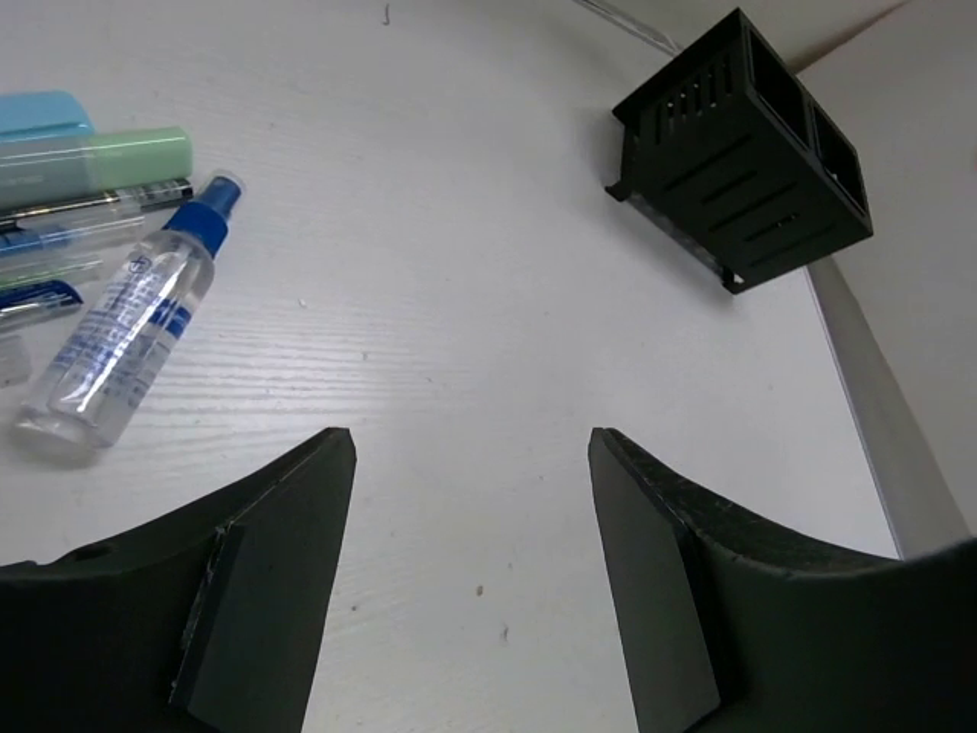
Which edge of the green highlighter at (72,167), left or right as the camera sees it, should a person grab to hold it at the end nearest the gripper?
right

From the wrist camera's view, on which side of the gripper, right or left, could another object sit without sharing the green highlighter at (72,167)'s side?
right

